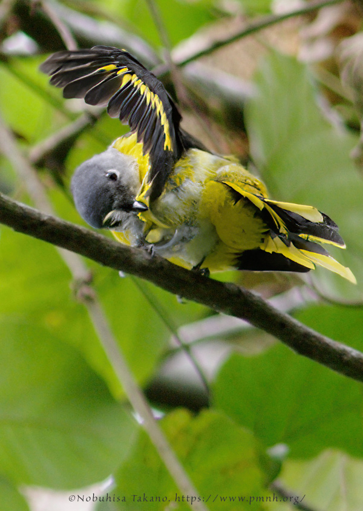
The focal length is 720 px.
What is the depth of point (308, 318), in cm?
29.0
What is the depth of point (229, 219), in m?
0.242
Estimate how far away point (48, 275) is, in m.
0.344
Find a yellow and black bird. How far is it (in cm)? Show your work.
Position in the image: (181, 181)
Edge pixels: (40, 68), (353, 280)
Span in pixels = √((353 - 40)² + (280 - 68)²) = 378 px
Actual span ≈ 12.4 cm
Distance from the camera = focal length · actual span / span in pixels = 720 · 12.4 / 378 = 23.6 cm
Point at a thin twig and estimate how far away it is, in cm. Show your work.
Position in the image: (175, 334)
Edge pixels: (132, 277), (209, 394)
Span in pixels = √((209 - 132)² + (394 - 277)²) = 140 px
Actual span ≈ 5.1 cm
Distance from the camera = focal length · actual span / span in pixels = 720 · 5.1 / 140 = 26.2 cm
